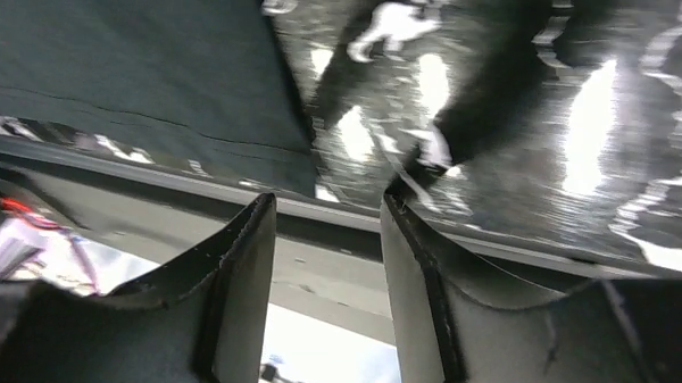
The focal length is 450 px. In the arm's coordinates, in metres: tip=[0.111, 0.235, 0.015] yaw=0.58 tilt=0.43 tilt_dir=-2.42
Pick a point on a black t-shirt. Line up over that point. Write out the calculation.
Black t-shirt: at (115, 23)
Where the gripper would land: (339, 184)
Error right in the picture ≈ -0.072 m
Error up in the picture ≈ 0.049 m
Picture right, in the arm's axes = (cos(yaw), sin(yaw)) = (cos(0.58), sin(0.58)) = (0.836, 0.548)
Picture up, in the arm's axes = (-sin(yaw), cos(yaw)) = (-0.548, 0.836)
Move = error right × picture right + error up × picture up = -0.072 × (0.836, 0.548) + 0.049 × (-0.548, 0.836) = (-0.087, 0.002) m
Goal = tip + move = (0.111, 0.235) + (-0.087, 0.002) = (0.024, 0.237) m
Distance to move = √((-0.087)² + 0.002²) = 0.087 m
Lined up to begin with (within 0.02 m)? 0.087 ≥ 0.02, so no
